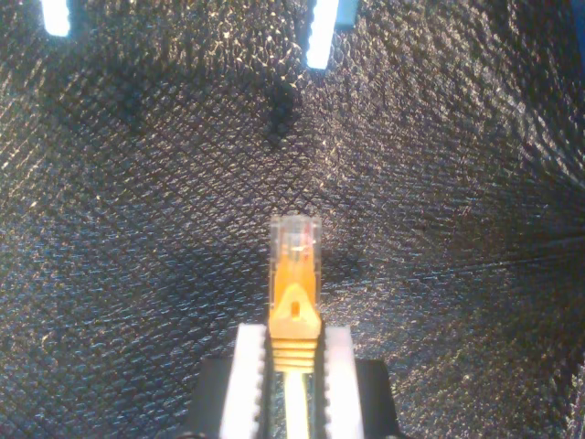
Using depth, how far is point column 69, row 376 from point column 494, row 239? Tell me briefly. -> Straight line: 305mm.
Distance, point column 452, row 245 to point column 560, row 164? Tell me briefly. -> About 105mm, straight-line.
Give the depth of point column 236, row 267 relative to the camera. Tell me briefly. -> Its depth is about 385mm.
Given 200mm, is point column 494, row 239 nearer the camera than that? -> No.
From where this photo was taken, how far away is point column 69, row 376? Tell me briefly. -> That's 364mm.
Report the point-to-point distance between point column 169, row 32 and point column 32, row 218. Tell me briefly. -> I get 166mm.
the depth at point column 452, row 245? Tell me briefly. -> 398mm from the camera.
